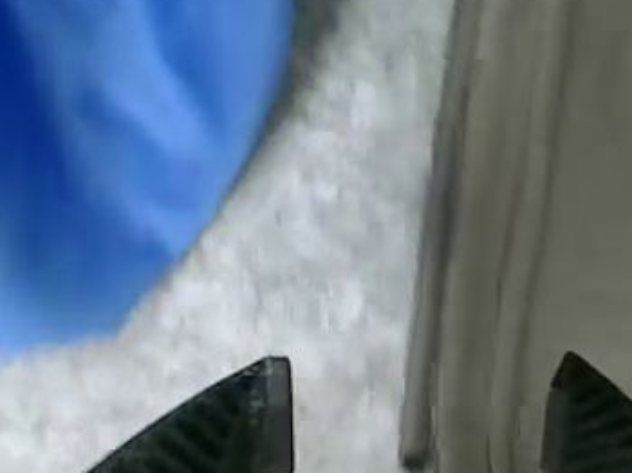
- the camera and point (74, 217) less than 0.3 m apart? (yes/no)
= yes
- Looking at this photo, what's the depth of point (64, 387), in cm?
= 17.8
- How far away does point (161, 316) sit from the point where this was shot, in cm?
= 17.0
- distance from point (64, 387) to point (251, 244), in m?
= 0.053
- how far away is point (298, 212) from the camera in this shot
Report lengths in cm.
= 16.1
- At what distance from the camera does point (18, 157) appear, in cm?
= 13.4
